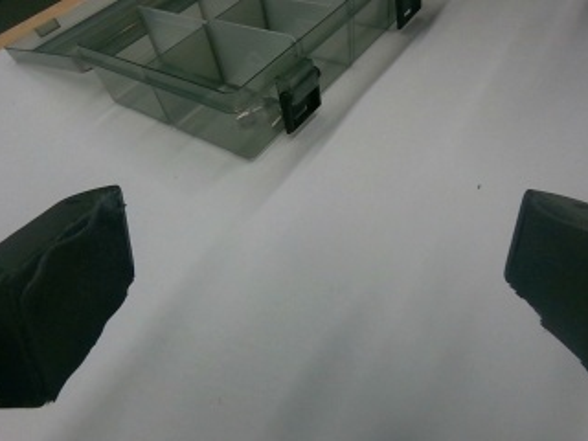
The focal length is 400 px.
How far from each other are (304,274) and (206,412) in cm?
6.1

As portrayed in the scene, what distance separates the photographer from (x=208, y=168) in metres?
0.21

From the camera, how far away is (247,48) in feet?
0.71

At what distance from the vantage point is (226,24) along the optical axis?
21.4cm

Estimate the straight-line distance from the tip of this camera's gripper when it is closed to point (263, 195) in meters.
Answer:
0.09

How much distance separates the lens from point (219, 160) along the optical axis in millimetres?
212

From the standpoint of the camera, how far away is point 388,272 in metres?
0.16

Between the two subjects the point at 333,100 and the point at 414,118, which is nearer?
the point at 414,118

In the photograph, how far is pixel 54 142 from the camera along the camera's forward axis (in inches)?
9.74

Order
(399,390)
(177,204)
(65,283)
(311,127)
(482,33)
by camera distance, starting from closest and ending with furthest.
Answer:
(65,283) → (399,390) → (177,204) → (311,127) → (482,33)

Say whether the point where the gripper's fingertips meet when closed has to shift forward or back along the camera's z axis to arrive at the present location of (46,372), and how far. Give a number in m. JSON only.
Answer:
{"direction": "back", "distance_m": 0.043}

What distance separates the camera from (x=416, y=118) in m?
0.21

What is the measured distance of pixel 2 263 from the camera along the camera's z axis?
0.06 meters

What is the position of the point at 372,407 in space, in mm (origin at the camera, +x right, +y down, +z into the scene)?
(25, 59, 127)

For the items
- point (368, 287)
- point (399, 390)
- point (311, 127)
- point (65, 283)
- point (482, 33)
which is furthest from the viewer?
point (482, 33)

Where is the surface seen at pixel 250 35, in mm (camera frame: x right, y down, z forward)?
(-23, -97, 209)

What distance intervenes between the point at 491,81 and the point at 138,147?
7.93 inches

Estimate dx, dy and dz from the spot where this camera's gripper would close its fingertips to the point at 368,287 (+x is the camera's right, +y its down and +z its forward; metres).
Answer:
(0.025, 0.030, 0.046)

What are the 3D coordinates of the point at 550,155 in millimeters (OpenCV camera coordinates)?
(116, -30, 180)

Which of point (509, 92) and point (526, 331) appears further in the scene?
point (509, 92)

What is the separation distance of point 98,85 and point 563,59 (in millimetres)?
297

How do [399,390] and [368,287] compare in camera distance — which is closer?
[399,390]

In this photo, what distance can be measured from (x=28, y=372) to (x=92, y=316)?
15 mm

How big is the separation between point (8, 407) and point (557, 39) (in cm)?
29.6

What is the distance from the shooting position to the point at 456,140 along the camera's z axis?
195 millimetres

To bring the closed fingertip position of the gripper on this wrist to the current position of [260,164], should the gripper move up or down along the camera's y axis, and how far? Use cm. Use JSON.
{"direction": "up", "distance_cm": 2.4}

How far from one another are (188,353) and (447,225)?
11.4 centimetres
